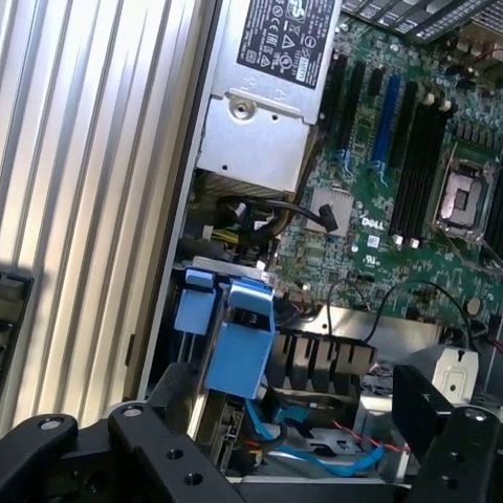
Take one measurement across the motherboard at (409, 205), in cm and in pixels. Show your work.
True size: about 27.4 cm
Opposite edges: (385, 295), (452, 51)
Size in the image = sqrt((452 - 385)^2 + (295 - 51)^2) = 253 px
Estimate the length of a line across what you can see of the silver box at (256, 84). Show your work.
True size: about 6.7 cm
Opposite edges: (214, 76), (321, 97)
Size in the image = sqrt((321 - 214)^2 + (97 - 76)^2) = 109 px
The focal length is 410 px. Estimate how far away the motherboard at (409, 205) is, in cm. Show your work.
Depth = focal length * true size / size in the image = 410 * 27.4 / 253 = 44.4 cm
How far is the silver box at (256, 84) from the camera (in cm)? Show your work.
Depth = focal length * true size / size in the image = 410 * 6.7 / 109 = 25.2 cm
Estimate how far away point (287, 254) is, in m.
0.419
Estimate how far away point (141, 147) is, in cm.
39.4
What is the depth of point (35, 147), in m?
0.371
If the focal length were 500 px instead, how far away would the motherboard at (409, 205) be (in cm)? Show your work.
Depth = focal length * true size / size in the image = 500 * 27.4 / 253 = 54.2 cm
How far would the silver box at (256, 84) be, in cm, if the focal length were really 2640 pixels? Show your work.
Depth = focal length * true size / size in the image = 2640 * 6.7 / 109 = 162.3 cm
